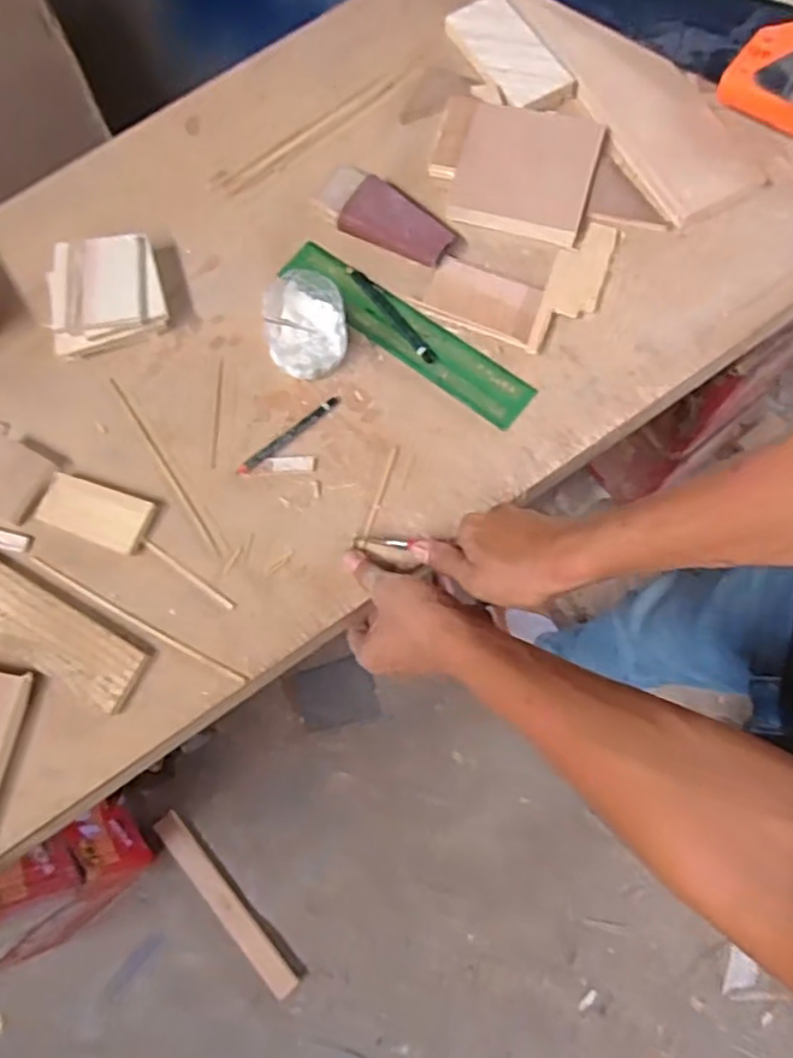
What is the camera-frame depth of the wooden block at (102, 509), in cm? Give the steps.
Edge pixels: (42, 496), (148, 535)
Physical span across the line of sight ≈ 9.2 cm
Span in pixels = sqrt((148 - 42)^2 + (535 - 496)^2) = 113 px
Focal length ≈ 710 px
Depth = focal length * physical span / span in pixels = 710 * 9.2 / 113 = 57.8 cm
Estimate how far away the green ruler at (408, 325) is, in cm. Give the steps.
Edge pixels: (291, 257), (521, 412)
Physical span across the line of sight ≈ 24.3 cm
Span in pixels = sqrt((521 - 291)^2 + (412 - 257)^2) = 277 px
Depth = focal length * physical span / span in pixels = 710 * 24.3 / 277 = 62.3 cm
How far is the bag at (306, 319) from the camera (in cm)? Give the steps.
Edge pixels: (305, 270), (305, 381)
Physical span across the line of sight ≈ 9.5 cm
Span in pixels = 381 - 270 = 111 px
Depth = focal length * physical span / span in pixels = 710 * 9.5 / 111 = 60.8 cm
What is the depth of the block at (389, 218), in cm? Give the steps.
Edge pixels: (325, 186), (451, 254)
Physical span across the line of sight ≈ 12.8 cm
Span in pixels = sqrt((451 - 325)^2 + (254 - 186)^2) = 143 px
Depth = focal length * physical span / span in pixels = 710 * 12.8 / 143 = 63.6 cm
